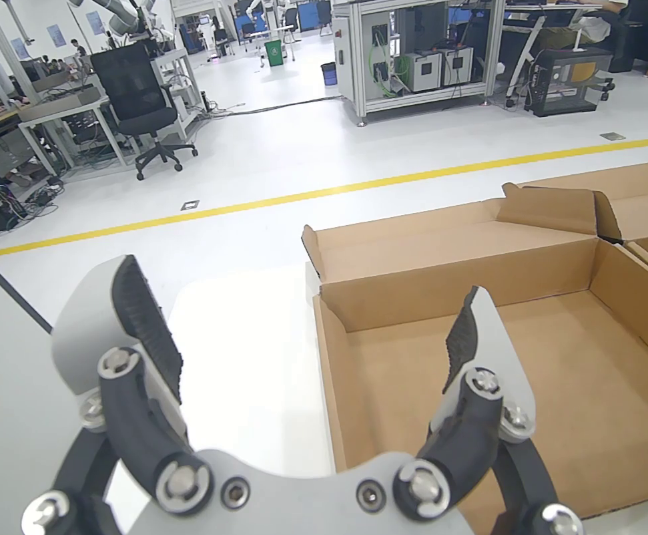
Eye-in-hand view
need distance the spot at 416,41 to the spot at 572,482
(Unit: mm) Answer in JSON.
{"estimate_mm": 3608}
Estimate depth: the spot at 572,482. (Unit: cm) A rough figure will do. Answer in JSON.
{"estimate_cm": 24}
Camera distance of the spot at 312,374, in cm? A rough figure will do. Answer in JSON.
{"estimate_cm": 36}
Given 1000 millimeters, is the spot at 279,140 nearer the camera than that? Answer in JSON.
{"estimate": false}
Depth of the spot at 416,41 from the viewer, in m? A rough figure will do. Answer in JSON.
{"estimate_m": 2.97}
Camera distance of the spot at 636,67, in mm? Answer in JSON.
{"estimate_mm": 3339}
